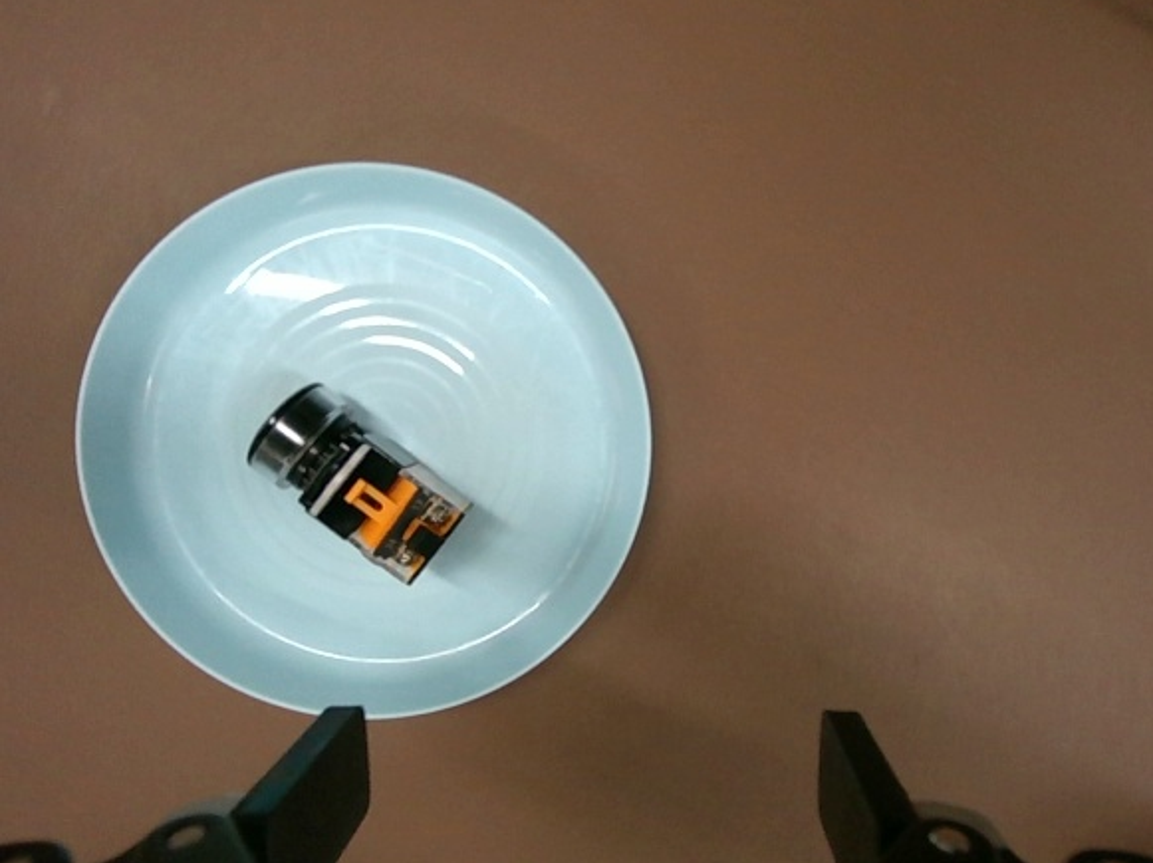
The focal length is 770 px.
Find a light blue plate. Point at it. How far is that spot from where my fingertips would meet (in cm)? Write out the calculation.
Where the fingertips would meet: pixel (593, 751), depth ≈ 16.4 cm
Light blue plate: pixel (393, 284), depth ≈ 27.0 cm
Ahead = object depth - fingertip depth = 27.0 - 16.4 = 10.6 cm
Right of the fingertips ≈ -7.7 cm
Down from the fingertips ≈ -12.4 cm
Straight-line distance = √(ahead² + right² + down²) = √(10.6² + (-7.7)² + (-12.4)²) = 18.0 cm
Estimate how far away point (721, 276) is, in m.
0.29
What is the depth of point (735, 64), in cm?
28.5
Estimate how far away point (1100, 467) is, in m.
0.31
